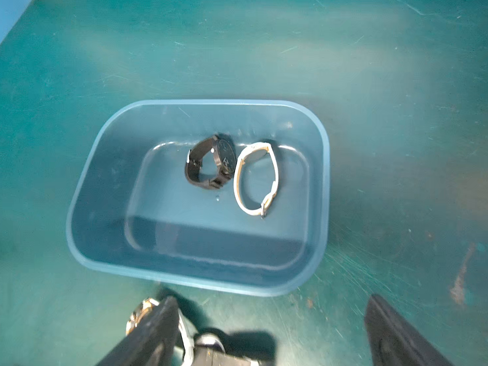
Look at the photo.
Between the black-strapped watch at (216, 146) and the blue-grey storage box at (150, 227), the tinier object in reality is the black-strapped watch.
The pale-strapped watch at (254, 147), as compared with the blue-grey storage box at (150, 227), is found further to the right in the image.
Along the image's vertical axis, the pale-strapped watch at (254, 147) is displaced from the blue-grey storage box at (150, 227) in this direction: up.
The translation of the black-strapped watch at (216, 146) that puts it where the pale-strapped watch at (254, 147) is, in camera coordinates, is 41 mm right, 1 mm down and 5 mm forward.
